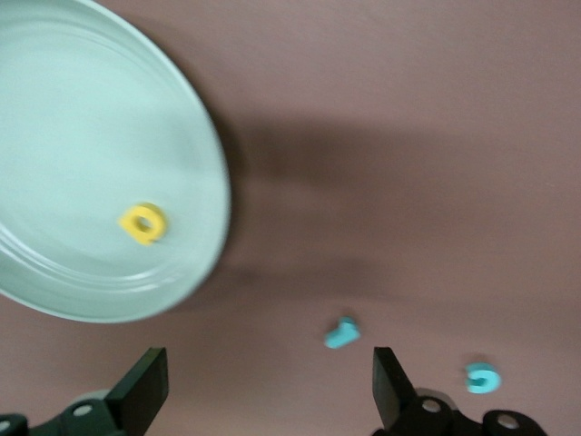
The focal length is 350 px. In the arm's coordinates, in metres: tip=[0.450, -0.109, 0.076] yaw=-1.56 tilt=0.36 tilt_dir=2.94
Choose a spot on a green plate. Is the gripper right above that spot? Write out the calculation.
Green plate: pixel (109, 310)
Where the gripper would land: (287, 260)
Error right in the image: about -0.121 m
Error up in the image: about -0.030 m
Image right, in the arm's axes = (cos(yaw), sin(yaw)) = (cos(-1.56), sin(-1.56)) = (0.011, -1.000)
Image up, in the arm's axes = (-sin(yaw), cos(yaw)) = (1.000, 0.011)
Move = error right * image right + error up * image up = -0.121 * (0.011, -1.000) + (-0.030) * (1.000, 0.011) = (-0.031, 0.121) m
Goal = tip + move = (0.450, -0.109) + (-0.031, 0.121) = (0.419, 0.012) m
Length of the move = sqrt((-0.031)^2 + 0.121^2) = 0.125 m
Lined up (within 0.02 m)? 0.125 >= 0.02, so no
